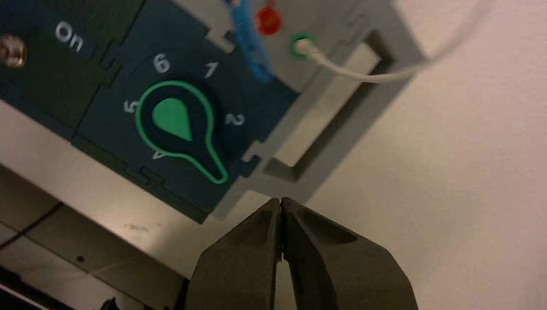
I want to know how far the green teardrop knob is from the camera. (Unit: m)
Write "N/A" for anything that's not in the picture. About 0.164m from the camera.
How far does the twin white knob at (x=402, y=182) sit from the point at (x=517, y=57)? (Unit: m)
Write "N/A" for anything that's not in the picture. N/A
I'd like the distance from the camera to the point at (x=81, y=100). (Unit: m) About 0.181m from the camera.
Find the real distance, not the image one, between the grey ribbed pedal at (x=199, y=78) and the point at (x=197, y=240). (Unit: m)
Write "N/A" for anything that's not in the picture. N/A
